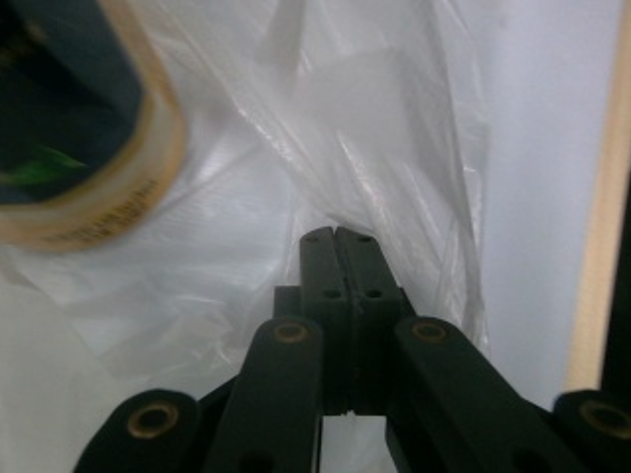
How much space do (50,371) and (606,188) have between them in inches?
7.08

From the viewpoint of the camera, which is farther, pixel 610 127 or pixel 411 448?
pixel 610 127

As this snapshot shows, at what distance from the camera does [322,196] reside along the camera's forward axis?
14.1 centimetres

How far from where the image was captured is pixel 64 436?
0.363 ft

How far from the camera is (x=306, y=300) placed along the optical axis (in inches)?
3.23

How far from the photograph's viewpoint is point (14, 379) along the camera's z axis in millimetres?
113

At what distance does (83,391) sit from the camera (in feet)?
0.38

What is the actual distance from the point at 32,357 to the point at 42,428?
20 millimetres

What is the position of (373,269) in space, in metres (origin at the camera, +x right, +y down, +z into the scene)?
(0.013, 0.007, 0.094)

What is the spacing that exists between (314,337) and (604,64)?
5.49 inches

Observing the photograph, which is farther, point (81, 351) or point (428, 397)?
point (81, 351)

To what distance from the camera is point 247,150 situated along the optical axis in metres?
0.14

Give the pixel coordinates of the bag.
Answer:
(389,148)

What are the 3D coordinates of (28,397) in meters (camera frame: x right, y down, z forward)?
(-0.079, 0.044, 0.113)

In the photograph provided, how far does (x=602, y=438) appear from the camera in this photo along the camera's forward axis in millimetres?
53

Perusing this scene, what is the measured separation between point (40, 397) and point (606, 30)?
0.675 ft

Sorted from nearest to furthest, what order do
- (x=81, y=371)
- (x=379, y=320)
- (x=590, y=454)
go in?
(x=590, y=454) < (x=379, y=320) < (x=81, y=371)

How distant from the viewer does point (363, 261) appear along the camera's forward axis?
0.10 m
